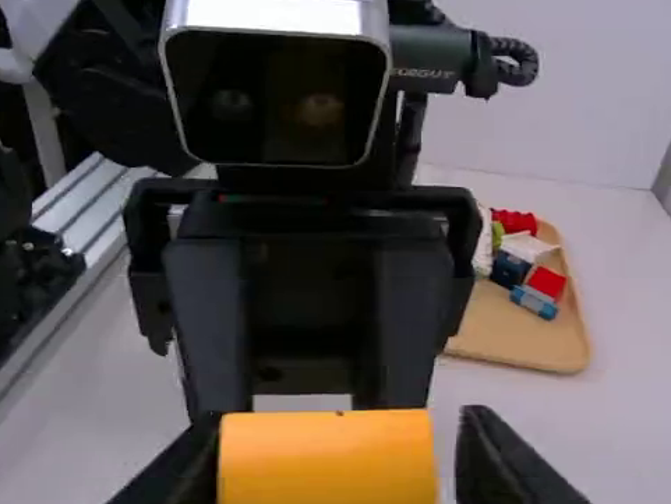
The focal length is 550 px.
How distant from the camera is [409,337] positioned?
13.1 centimetres

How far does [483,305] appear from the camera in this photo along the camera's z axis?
1.878 ft

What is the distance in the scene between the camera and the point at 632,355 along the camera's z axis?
1.738 feet

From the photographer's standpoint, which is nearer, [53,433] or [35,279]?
[53,433]

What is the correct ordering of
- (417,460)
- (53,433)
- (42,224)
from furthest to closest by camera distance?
1. (42,224)
2. (53,433)
3. (417,460)

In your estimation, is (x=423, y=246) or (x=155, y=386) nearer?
(x=423, y=246)

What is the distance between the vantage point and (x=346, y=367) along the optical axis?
0.566 feet

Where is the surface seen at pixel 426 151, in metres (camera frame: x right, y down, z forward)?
(0.139, -0.154, 0.835)

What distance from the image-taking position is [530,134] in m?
0.796

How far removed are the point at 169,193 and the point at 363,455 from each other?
0.101 metres

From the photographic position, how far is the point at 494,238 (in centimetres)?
63.0

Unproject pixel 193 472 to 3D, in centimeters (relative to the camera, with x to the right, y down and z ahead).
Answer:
(-1.9, 3.0, 7.5)

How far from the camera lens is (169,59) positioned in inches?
3.98

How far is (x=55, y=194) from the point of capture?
0.654 m

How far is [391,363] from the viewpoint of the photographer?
0.418 ft

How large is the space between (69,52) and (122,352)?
33.1 centimetres

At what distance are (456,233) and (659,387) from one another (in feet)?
1.449

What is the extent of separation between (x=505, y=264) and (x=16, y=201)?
0.458 meters

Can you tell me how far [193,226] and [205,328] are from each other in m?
0.030

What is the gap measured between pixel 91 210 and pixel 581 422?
55.1cm

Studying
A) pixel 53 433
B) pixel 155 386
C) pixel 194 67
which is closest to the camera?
pixel 194 67

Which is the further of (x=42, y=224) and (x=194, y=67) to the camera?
(x=42, y=224)

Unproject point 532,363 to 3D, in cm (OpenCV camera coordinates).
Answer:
(18.1, 10.3, 50.1)
